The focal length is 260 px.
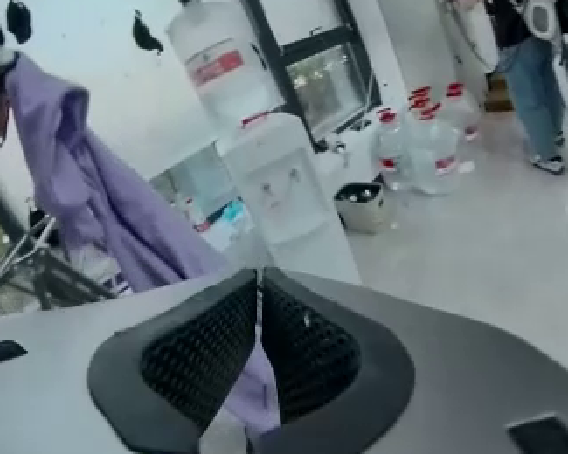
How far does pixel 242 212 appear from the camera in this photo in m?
1.41

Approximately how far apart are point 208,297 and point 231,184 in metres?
1.53

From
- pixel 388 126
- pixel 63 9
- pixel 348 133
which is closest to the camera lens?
pixel 63 9

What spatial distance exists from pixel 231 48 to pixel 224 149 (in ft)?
1.10

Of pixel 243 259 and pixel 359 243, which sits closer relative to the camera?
pixel 243 259

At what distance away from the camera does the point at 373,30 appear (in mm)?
1631

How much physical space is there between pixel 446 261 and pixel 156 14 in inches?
74.90

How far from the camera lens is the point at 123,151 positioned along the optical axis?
1.14 m

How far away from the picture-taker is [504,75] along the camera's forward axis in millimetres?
1849

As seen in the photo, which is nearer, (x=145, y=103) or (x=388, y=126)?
(x=145, y=103)

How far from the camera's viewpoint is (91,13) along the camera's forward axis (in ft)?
2.63

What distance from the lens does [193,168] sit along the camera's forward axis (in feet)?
4.59

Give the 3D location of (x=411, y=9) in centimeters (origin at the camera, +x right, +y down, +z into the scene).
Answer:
(94.6, -142.5, 133.1)

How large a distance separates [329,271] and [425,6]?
178.2 centimetres

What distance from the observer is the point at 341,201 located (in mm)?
1492

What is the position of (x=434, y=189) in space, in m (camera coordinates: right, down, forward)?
(0.899, -0.183, 1.487)

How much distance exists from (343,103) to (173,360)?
7.209ft

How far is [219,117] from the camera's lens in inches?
32.21

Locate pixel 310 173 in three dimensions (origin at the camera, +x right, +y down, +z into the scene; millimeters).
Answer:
(94, -183, 917)

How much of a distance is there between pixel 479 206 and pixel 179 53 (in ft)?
5.28

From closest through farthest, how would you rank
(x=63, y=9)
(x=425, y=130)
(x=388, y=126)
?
1. (x=63, y=9)
2. (x=425, y=130)
3. (x=388, y=126)

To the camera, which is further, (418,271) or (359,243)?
(359,243)

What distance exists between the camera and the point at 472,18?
1552 mm
